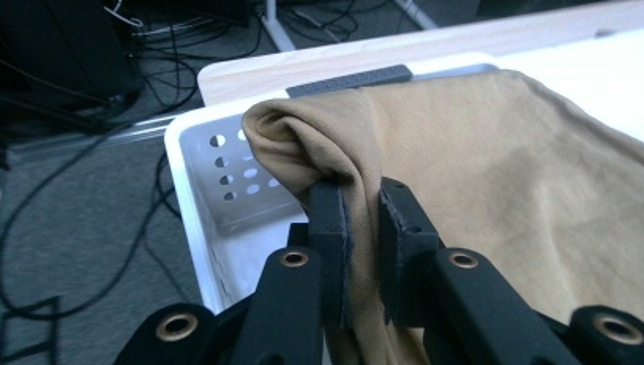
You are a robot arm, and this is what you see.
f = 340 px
Distance from the spot at <395, 32> to the cloth at pixel <434, 160> (millimeters)? 1687 millimetres
How far does the camera sit from the cloth at pixel <434, 160> (millimeters)? 149 millimetres
Which sits closer to the camera, the spot at <277, 128> or the spot at <434, 239>, in this frame? the spot at <434, 239>
delta depth the spot at <78, 259> vs the spot at <632, 49> (millimeters)? 472 millimetres
